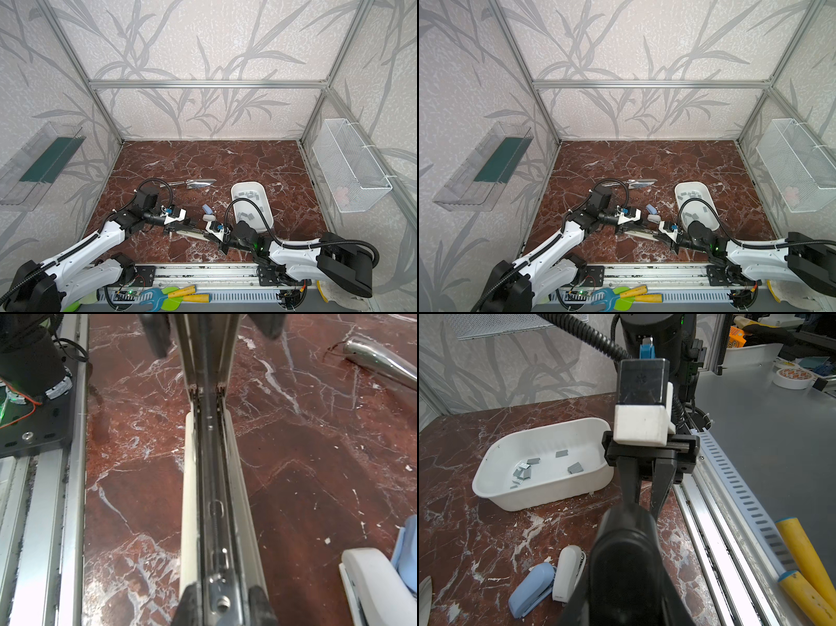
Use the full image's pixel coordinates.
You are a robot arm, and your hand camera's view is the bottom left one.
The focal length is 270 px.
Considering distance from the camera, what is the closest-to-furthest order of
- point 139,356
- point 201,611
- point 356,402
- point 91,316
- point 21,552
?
point 201,611 → point 21,552 → point 356,402 → point 139,356 → point 91,316

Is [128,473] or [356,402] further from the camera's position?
[356,402]

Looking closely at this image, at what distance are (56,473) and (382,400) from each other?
1.179 feet

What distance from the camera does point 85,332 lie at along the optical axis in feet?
1.45

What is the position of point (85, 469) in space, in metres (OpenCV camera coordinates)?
(-0.118, -0.002, 0.267)

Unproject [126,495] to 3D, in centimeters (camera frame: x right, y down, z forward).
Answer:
(-7.1, 2.0, 24.6)

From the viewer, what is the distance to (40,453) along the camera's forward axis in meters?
0.28

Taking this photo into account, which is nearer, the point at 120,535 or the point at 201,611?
the point at 201,611

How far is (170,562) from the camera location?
0.684ft

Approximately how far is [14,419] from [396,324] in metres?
0.57

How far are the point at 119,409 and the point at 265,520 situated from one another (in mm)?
206

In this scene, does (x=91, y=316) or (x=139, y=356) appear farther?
(x=91, y=316)

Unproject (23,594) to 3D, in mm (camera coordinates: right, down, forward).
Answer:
(-127, 79, 202)

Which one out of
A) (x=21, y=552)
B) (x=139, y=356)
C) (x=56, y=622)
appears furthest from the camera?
(x=139, y=356)

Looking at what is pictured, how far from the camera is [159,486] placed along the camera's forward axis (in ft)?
0.82

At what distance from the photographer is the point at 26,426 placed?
289 millimetres

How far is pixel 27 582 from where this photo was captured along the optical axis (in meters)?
0.21

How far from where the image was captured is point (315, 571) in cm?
19.9

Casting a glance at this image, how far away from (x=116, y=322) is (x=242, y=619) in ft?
1.66

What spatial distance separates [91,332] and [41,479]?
11.42 inches

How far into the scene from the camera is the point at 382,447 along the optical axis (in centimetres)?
26.3

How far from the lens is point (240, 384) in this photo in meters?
0.34

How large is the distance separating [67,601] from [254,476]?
0.17m
